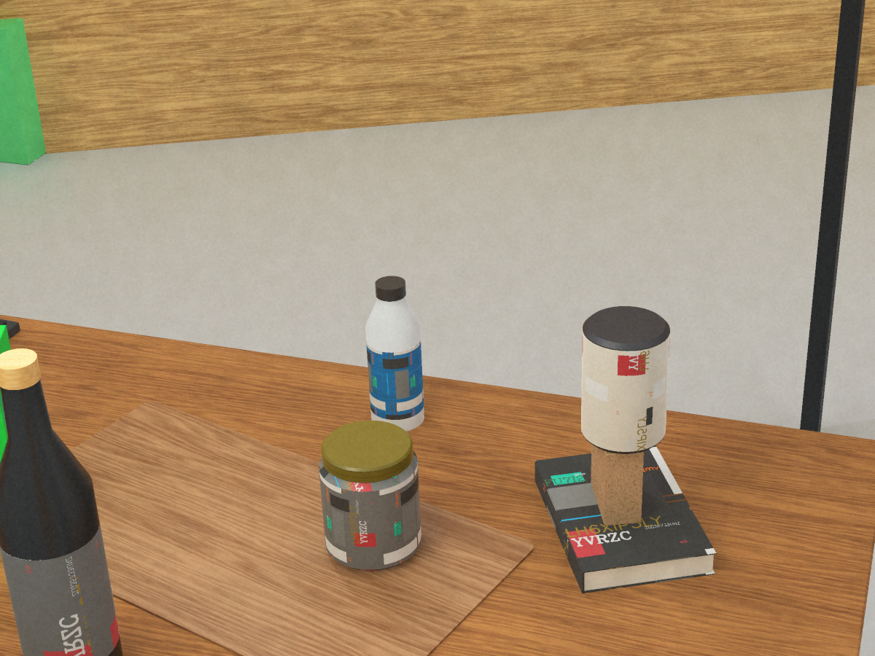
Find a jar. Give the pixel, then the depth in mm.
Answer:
(370, 495), 1287 mm

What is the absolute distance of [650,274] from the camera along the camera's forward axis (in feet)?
10.870

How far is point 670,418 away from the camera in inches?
60.61

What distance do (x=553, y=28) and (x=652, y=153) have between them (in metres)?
0.467

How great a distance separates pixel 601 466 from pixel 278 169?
2.683 meters

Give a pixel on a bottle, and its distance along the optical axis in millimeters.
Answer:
[49, 528], 1110 millimeters

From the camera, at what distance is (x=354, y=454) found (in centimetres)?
129.9

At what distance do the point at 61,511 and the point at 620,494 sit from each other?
49.0 centimetres

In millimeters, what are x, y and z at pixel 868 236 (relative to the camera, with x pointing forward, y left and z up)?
(3441, -982, 208)

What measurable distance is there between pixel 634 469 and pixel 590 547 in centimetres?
7.8

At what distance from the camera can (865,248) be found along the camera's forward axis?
11.109 feet

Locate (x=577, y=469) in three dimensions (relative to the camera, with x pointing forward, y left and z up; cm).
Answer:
(142.5, -13.2, -13.3)

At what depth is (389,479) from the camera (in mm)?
1291

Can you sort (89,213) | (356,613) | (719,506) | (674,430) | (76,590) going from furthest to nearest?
(89,213) → (674,430) → (719,506) → (356,613) → (76,590)

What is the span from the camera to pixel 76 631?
3.804 feet

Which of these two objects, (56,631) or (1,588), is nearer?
(56,631)

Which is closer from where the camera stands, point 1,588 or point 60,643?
point 60,643

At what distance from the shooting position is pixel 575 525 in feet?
4.421

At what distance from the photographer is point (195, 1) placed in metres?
3.915
